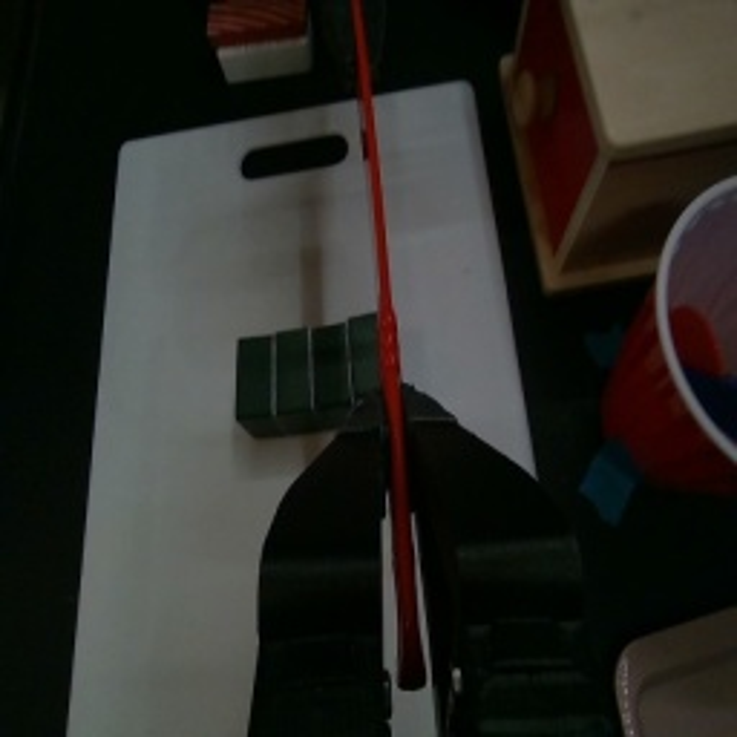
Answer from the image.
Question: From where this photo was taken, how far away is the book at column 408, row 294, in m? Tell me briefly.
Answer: I can't find the book in this picture.

